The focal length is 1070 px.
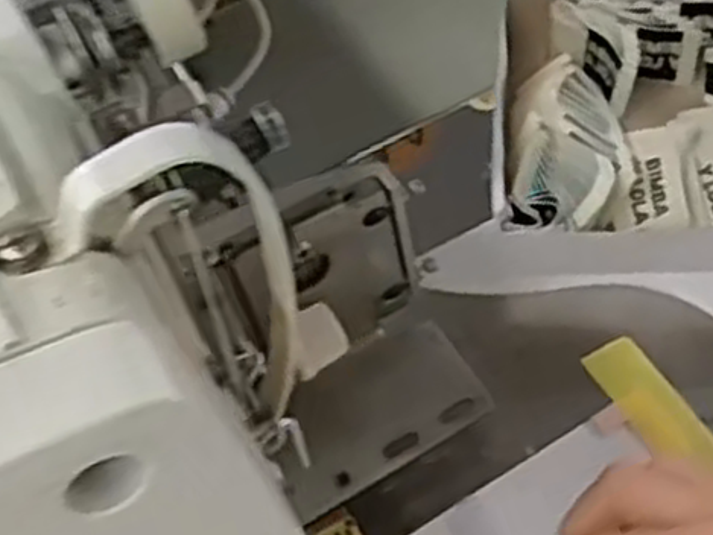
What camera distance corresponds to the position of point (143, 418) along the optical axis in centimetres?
19.2

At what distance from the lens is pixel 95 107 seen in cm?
26.7

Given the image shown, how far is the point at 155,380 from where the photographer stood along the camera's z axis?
0.644 ft

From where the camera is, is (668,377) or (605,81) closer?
(668,377)

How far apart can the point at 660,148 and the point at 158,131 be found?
338 mm

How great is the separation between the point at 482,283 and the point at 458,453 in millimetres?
75

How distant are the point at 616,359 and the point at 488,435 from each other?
0.064 metres

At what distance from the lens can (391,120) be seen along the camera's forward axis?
557 millimetres

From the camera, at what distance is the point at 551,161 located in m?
0.485

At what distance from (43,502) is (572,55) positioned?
1.348ft

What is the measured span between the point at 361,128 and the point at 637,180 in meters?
0.148

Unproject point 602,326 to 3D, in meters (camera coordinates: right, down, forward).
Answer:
(0.109, 0.026, 0.464)

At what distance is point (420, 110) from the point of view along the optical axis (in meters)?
0.560

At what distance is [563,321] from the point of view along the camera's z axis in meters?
0.467

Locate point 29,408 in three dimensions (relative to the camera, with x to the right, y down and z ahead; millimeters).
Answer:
(-52, 23, 189)

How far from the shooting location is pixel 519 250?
465 millimetres

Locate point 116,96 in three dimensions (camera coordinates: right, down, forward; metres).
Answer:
(-0.056, -0.041, 0.270)

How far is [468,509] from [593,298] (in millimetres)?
109

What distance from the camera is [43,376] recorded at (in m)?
0.193
